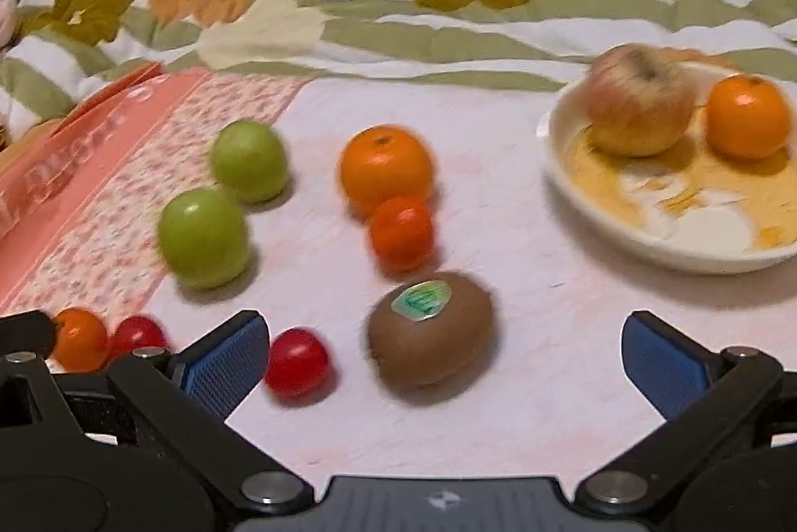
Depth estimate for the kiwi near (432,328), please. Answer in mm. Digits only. 240
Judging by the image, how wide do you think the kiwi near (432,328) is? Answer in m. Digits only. 0.058
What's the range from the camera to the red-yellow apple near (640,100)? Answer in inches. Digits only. 12.7
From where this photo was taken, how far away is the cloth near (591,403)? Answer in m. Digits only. 0.242
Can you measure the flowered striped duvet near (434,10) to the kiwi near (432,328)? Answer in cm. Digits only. 84.0
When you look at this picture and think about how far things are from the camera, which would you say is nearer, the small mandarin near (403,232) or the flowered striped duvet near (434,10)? small mandarin
